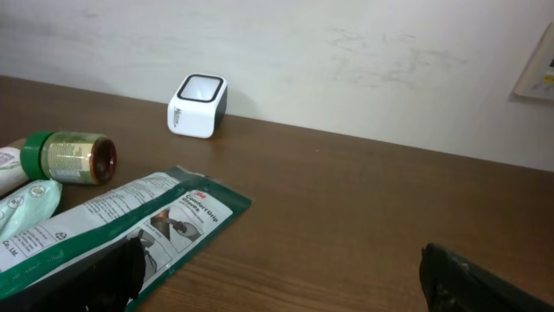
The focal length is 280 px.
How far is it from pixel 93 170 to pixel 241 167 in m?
0.206

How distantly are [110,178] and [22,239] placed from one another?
0.551 ft

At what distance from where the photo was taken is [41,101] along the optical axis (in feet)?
1.975

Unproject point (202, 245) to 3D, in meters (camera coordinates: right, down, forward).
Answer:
(-0.080, 0.100, 0.310)

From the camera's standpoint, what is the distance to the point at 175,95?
1.743ft

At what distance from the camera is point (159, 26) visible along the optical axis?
59.3 centimetres

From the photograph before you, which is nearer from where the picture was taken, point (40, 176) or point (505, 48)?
point (40, 176)

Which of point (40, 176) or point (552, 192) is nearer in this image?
point (40, 176)

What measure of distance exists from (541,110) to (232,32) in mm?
624

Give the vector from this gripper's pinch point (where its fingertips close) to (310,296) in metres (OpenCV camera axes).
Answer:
(0.035, 0.104, 0.180)

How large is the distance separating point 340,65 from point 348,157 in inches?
7.32

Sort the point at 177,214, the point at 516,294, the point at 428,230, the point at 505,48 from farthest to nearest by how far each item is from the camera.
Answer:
the point at 505,48 > the point at 428,230 > the point at 177,214 > the point at 516,294

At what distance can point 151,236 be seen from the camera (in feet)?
0.951

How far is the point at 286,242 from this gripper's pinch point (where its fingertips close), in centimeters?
24.9

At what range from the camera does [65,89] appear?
67.7 centimetres

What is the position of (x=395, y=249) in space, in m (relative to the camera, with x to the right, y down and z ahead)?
(0.148, 0.116, 0.343)

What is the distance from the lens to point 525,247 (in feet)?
1.230

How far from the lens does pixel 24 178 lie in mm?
348

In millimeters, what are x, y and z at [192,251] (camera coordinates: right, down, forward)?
(-88, 104, 301)

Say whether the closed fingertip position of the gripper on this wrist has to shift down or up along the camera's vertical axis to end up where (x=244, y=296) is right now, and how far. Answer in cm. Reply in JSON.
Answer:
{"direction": "down", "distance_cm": 10.0}

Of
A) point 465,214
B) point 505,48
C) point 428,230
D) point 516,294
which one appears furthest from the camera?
point 505,48

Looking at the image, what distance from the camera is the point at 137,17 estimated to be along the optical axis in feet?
1.943

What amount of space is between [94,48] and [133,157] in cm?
36.2

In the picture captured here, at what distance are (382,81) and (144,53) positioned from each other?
51.7 centimetres

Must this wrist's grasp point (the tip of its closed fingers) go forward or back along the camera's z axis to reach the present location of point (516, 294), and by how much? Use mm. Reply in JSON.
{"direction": "back", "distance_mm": 33}

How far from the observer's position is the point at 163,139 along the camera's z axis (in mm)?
517

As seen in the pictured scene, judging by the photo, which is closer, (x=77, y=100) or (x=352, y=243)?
(x=352, y=243)
